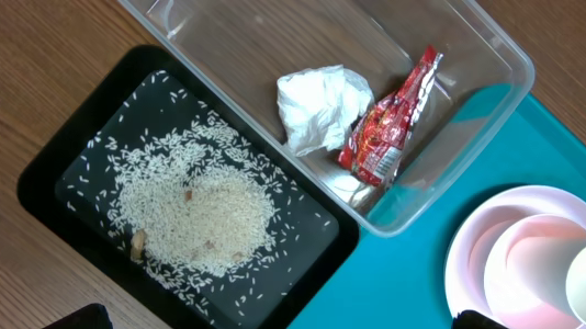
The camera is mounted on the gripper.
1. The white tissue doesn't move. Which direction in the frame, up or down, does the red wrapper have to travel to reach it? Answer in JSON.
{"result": "up"}
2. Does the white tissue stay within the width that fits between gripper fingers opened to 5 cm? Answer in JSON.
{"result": false}
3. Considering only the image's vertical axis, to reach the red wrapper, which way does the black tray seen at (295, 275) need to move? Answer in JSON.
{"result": "up"}
